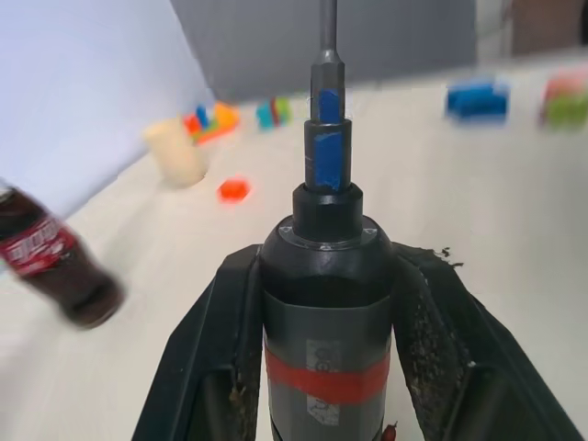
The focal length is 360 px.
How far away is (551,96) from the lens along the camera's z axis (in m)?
0.336

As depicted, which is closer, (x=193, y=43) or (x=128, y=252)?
(x=128, y=252)

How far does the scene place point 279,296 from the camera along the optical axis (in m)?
0.082

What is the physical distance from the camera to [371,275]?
78mm

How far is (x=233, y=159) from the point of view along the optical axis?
1.740 feet

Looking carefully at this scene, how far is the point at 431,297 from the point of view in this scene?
6.9cm

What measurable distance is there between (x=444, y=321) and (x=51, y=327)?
40.3 centimetres

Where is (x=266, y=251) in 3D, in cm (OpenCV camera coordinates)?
(-0.6, 0.6, 8.6)

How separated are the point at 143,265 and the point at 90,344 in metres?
0.097

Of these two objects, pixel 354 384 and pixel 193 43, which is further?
pixel 193 43

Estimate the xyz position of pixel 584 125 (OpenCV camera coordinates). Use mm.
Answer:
(279, -95, 341)

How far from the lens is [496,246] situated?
26.0 cm

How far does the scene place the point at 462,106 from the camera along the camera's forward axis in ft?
1.275

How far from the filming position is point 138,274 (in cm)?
38.1

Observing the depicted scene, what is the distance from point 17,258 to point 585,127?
1.697 ft

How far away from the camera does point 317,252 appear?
0.078 metres

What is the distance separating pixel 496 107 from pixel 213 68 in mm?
615

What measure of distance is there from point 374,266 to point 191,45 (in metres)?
0.838

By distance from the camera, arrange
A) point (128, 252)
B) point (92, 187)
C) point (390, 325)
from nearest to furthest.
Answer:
1. point (390, 325)
2. point (128, 252)
3. point (92, 187)

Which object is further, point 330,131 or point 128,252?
point 128,252

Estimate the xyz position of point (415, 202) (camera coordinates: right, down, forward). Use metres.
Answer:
(0.111, -0.020, 0.328)

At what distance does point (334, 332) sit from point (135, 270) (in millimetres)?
358

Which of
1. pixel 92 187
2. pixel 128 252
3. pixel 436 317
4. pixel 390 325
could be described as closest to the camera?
pixel 436 317
